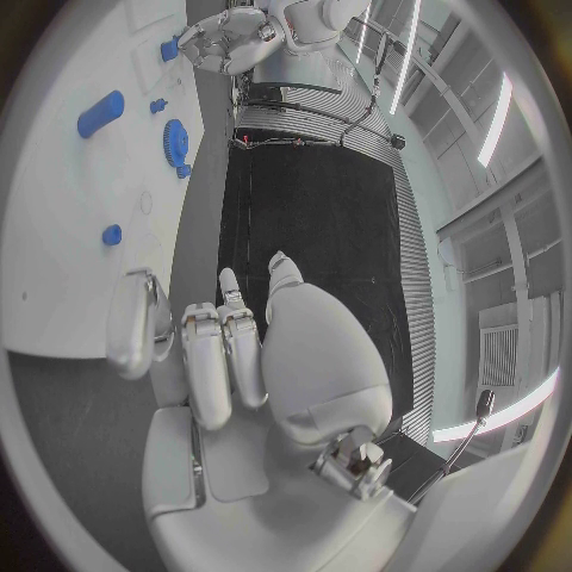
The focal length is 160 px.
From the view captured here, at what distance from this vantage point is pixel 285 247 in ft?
3.260

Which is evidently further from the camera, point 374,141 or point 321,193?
point 374,141

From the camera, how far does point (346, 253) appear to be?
1.045 meters

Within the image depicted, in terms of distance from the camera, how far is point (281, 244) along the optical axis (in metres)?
0.997

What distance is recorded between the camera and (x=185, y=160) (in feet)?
0.782

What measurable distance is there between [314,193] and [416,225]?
1187 millimetres

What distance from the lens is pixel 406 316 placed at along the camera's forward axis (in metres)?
1.067

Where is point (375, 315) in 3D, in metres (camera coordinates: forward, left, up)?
(1.036, -0.689, -0.172)

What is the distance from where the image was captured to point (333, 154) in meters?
1.045

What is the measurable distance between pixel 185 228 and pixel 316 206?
3.009 feet

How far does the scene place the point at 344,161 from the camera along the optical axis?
3.466ft

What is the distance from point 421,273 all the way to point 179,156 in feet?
5.939

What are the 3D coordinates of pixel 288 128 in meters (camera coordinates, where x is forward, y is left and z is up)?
(1.031, -0.067, 0.987)

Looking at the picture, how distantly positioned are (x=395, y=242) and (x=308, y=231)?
30.90 inches

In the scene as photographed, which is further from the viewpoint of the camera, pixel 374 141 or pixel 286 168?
pixel 374 141

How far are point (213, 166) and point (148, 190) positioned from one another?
362 millimetres

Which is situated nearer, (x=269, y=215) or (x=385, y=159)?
(x=269, y=215)

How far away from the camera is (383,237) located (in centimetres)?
110.4

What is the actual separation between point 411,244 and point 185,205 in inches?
67.41

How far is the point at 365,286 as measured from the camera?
1.056 m

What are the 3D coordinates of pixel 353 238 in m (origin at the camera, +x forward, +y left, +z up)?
(1.057, -0.516, 0.264)
